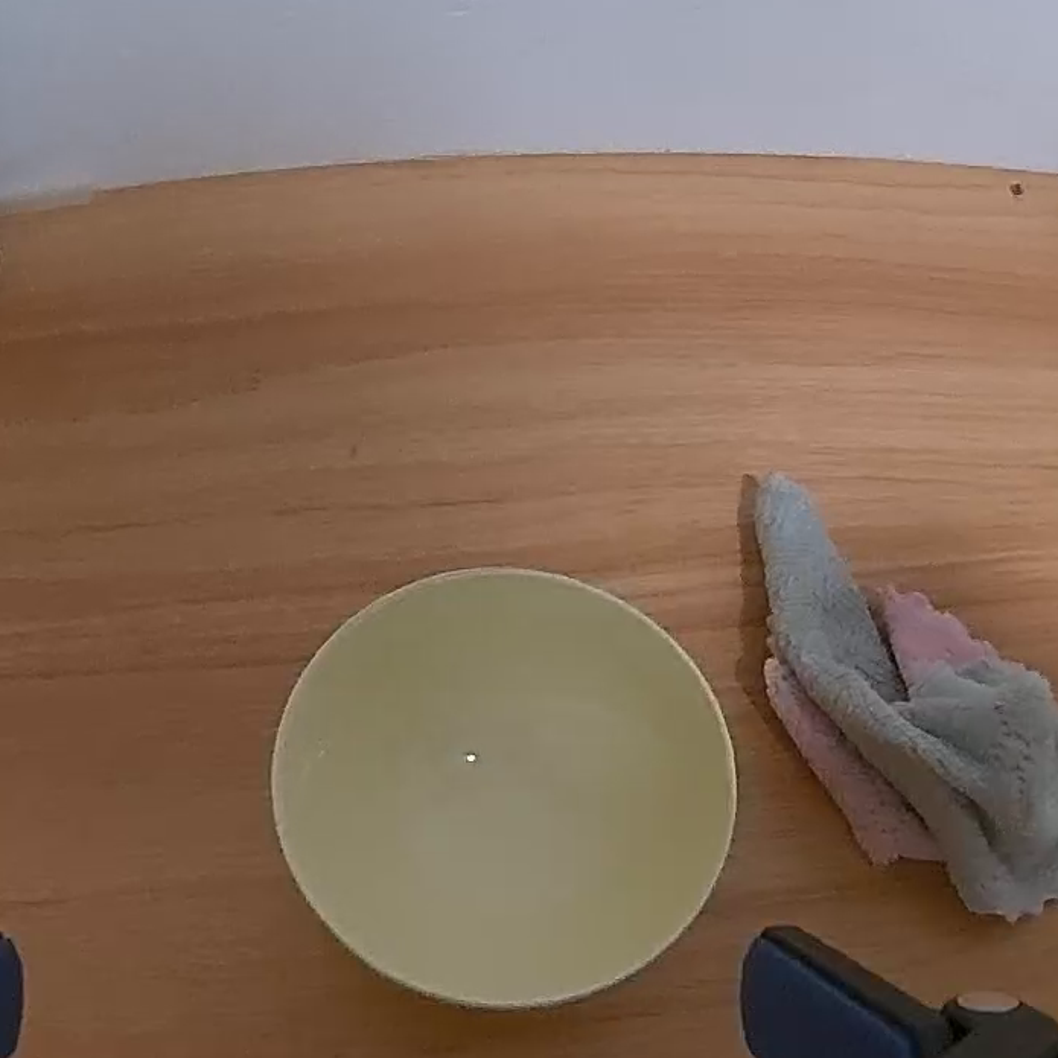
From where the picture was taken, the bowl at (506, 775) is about 0.31 m away.
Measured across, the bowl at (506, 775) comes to 0.11 m.
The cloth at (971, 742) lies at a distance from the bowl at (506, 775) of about 0.13 m.
